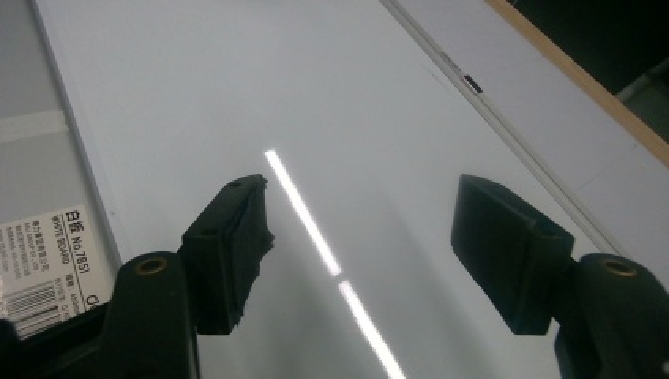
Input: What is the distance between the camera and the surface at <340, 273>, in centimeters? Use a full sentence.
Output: The estimated depth of the surface at <340, 273> from the camera is 15.2 centimeters.
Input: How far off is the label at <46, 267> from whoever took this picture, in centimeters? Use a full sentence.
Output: The label at <46, 267> lies at roughly 11.2 centimeters from the camera.
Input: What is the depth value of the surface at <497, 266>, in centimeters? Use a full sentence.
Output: Measured from the camera, the surface at <497, 266> is 7.8 centimeters away.
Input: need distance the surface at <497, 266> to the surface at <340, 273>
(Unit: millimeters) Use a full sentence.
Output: The actual distance between the surface at <497, 266> and the surface at <340, 273> is close to 84 millimeters.
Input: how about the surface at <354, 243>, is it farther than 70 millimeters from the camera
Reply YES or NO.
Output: YES.
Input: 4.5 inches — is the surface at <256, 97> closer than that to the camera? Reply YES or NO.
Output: NO.
